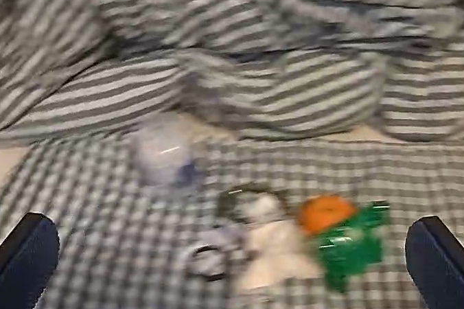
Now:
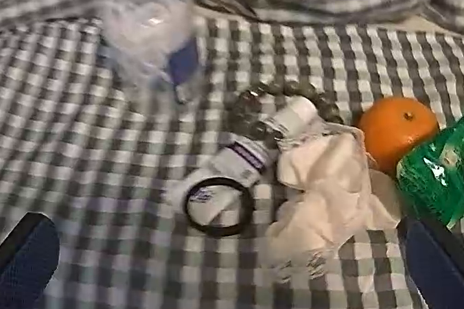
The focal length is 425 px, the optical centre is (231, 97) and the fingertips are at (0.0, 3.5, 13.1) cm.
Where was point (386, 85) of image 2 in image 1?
[329, 183]
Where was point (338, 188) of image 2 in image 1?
[282, 253]
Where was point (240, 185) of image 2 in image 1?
[224, 250]
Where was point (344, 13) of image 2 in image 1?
[303, 131]
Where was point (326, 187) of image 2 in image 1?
[274, 252]
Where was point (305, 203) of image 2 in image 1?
[261, 260]
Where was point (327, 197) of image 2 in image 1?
[275, 258]
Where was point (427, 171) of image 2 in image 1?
[339, 243]
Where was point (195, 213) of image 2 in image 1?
[194, 267]
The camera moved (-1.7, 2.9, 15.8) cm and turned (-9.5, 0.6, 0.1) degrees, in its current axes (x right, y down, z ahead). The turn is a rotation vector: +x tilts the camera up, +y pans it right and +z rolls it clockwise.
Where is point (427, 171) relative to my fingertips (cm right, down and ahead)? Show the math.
Match in image 1: (339, 243)
Lens distortion: too large to triangulate
Depth ≈ 20.6 cm
Right of the camera ≈ 10.4 cm
Down from the camera ≈ 3.9 cm
From the fingertips = (right, down, depth) − fingertips = (10.4, 3.9, 20.6) − (0.0, 3.5, 13.1) = (10.4, 0.4, 7.5) cm
Between the fingers? no
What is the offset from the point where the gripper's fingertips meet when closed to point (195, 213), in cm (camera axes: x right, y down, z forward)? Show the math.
Match in image 1: (194, 267)
Lens distortion: too large to triangulate
Depth ≈ 23.8 cm
Right of the camera ≈ -2.1 cm
Down from the camera ≈ 6.7 cm
From the fingertips = (right, down, depth) − fingertips = (-2.1, 6.7, 23.8) − (0.0, 3.5, 13.1) = (-2.1, 3.2, 10.7) cm
Between the fingers? no
